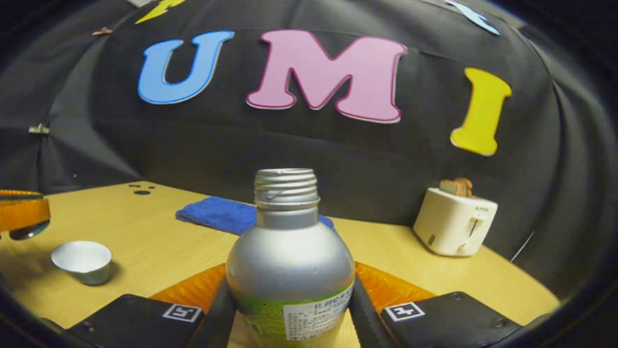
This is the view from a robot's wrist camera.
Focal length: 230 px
> How far off is the silver bottle located at (290,274) from the point at (346,239)? Answer in a sentence.
That's roughly 15.8 in.
> How far off is the point at (226,208) from the point at (130,175)? Answer in a sentence.
That's roughly 15.7 in.
> How far off is the point at (400,59) from the point at (190,273)? Answer in a sentence.
That's roughly 25.7 in.
> How far off is the point at (433,244) from the point at (344,138)? Answer in a sentence.
That's roughly 14.0 in.
> Depth reading at the point at (433,244)? Answer in a sentence.
It's roughly 16.9 in from the lens.
> Of the point at (190,273) and the silver bottle located at (290,274), which lies nearer to the camera? Answer in a sentence.
The nearer one is the silver bottle located at (290,274).
> Estimate how far from the lens the point at (130,175) is. Tell me briefly.
Around 21.2 in.
> Compute the depth of the point at (344,138) in camera coordinates. Answer in a sentence.
It's 20.4 in away.
